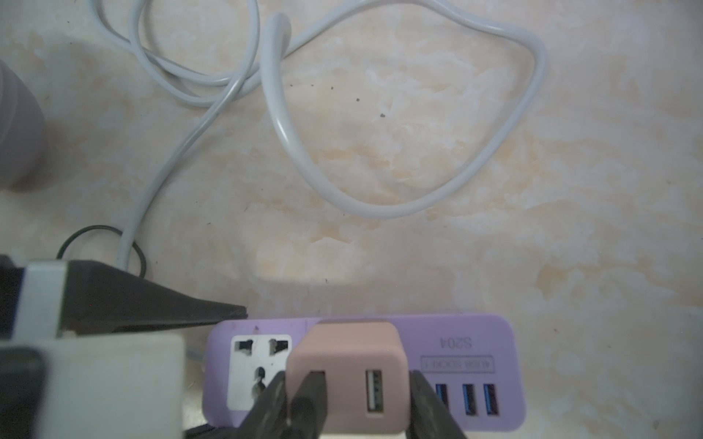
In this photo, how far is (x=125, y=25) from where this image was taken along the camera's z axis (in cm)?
22.2

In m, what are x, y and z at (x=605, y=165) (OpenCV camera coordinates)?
(0.161, -0.038, 0.154)

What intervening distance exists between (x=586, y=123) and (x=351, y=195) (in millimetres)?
159

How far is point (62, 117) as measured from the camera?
210 mm

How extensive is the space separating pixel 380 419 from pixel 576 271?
0.476 ft

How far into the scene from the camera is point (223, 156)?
0.609ft

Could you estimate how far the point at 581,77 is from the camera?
0.546 feet

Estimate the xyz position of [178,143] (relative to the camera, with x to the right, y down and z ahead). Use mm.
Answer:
(-133, -63, 192)

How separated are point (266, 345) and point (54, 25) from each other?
0.350m

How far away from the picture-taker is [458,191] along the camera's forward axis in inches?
6.33

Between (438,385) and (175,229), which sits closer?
(438,385)

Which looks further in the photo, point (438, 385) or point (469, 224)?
point (469, 224)

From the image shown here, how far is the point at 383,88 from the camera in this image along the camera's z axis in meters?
0.181

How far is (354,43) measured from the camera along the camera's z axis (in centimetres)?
19.1

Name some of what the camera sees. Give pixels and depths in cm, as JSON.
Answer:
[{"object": "pale pink plug block", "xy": [350, 342], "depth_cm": 8.3}, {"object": "short lilac rectangular power strip", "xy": [456, 333], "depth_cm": 11.1}, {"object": "black connector", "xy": [317, 383], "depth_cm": 7.4}]

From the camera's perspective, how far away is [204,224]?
0.177 m

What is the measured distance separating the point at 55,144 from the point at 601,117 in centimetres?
41.1

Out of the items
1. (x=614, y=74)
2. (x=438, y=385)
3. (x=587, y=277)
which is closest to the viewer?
(x=438, y=385)
